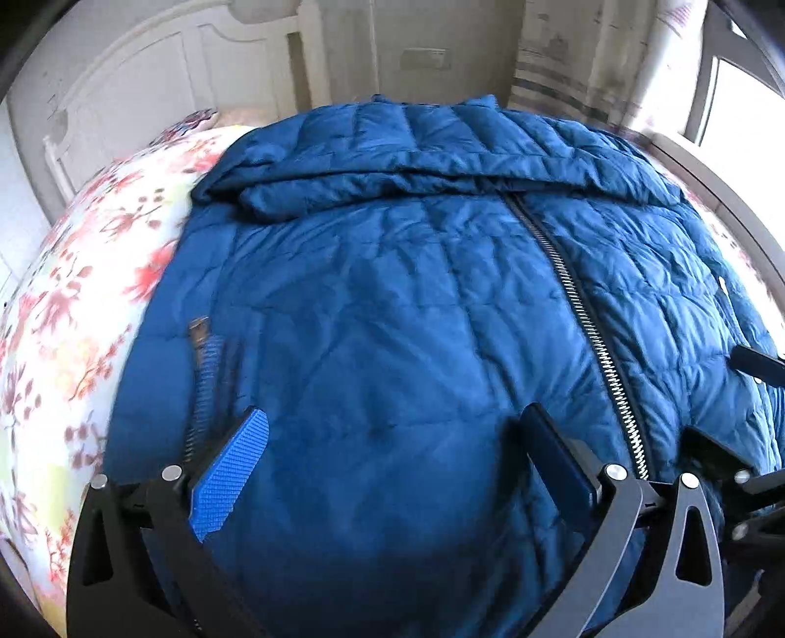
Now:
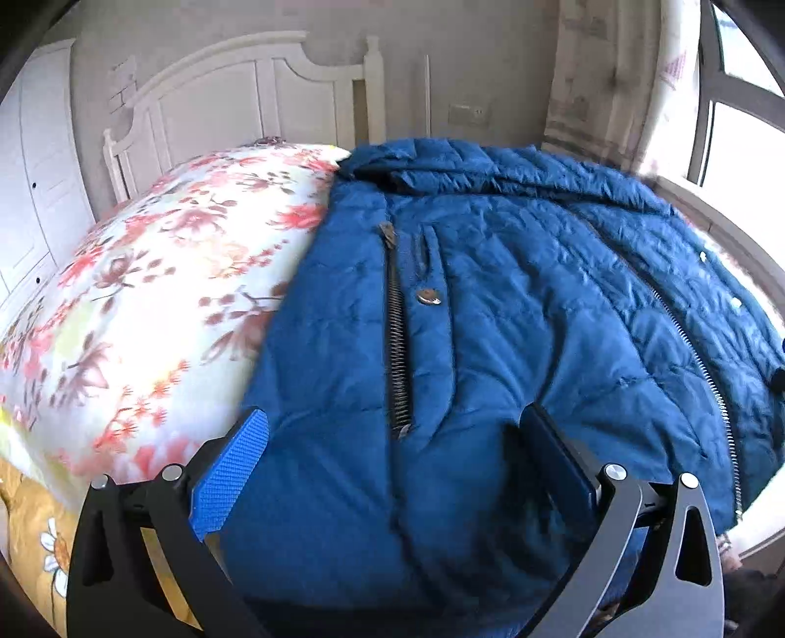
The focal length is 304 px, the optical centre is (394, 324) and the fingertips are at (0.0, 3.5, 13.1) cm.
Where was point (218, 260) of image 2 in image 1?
[73, 371]
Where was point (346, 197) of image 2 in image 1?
[186, 244]
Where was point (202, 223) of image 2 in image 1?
[59, 315]
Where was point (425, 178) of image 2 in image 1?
[285, 195]
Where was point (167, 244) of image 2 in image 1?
[35, 356]
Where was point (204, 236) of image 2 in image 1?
[60, 339]
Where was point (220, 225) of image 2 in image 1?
[73, 314]
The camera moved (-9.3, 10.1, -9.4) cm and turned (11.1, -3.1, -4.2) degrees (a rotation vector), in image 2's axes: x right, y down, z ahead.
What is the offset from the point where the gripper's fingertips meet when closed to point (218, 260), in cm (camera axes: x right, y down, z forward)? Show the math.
Match in image 1: (73, 371)
Lens distortion: too large to triangulate
Depth ≈ 22.9 cm
Right of the camera ≈ -15.4 cm
Down from the camera ≈ -5.5 cm
Offset = (right, down, depth) − fingertips = (-15.4, -5.5, 22.9) − (0.0, 3.5, 13.1) = (-15.4, -9.0, 9.8) cm
Is that point where the fingertips would close? no
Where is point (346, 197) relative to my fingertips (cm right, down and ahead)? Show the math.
Match in image 1: (186, 244)
Lens distortion: too large to triangulate
Depth ≈ 29.4 cm
Right of the camera ≈ -5.0 cm
Down from the camera ≈ -13.3 cm
Offset = (right, down, depth) − fingertips = (-5.0, -13.3, 29.4) − (0.0, 3.5, 13.1) = (-5.0, -16.8, 16.3) cm
Is that point where the fingertips would close? no
